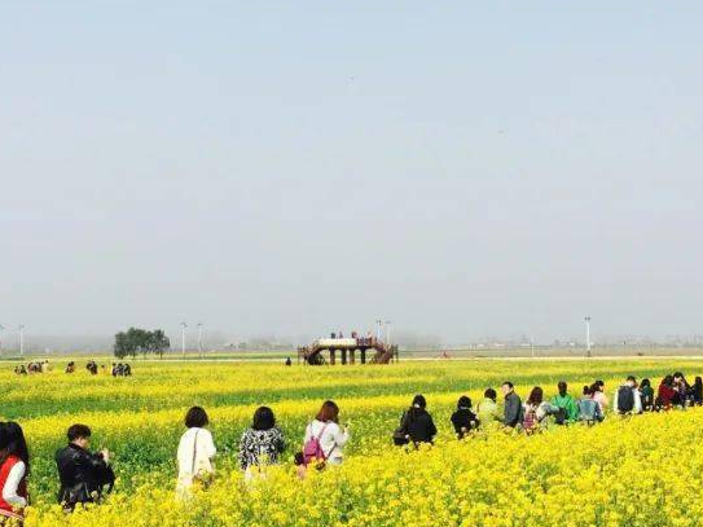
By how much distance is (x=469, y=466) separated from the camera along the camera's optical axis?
13891mm

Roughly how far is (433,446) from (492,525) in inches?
229

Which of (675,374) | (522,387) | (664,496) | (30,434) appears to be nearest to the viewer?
(664,496)

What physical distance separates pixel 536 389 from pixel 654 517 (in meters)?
8.90

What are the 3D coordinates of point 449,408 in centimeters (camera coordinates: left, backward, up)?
(-344, -3340, -509)

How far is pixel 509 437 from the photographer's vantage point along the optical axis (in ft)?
57.0

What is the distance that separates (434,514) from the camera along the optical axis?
439 inches

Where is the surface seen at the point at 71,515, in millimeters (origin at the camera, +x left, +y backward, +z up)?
(3071, -10532, -2784)

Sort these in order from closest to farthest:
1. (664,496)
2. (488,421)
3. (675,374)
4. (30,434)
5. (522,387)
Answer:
(664,496), (488,421), (30,434), (675,374), (522,387)

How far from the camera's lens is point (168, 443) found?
23.3 meters

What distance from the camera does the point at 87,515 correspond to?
413 inches

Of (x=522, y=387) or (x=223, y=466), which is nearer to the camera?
(x=223, y=466)

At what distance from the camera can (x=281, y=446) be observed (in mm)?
13147

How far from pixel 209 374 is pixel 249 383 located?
447 inches

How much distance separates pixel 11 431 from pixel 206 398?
28.7m

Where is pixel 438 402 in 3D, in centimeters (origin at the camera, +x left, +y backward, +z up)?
(-320, -3529, -513)

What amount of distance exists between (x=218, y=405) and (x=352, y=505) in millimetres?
24299

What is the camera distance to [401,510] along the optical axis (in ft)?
38.3

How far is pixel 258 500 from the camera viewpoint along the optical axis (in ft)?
36.8

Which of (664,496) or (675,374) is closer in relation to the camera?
(664,496)

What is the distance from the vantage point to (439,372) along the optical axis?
220 ft

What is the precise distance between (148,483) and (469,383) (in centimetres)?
3702

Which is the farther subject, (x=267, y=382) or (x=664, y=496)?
(x=267, y=382)
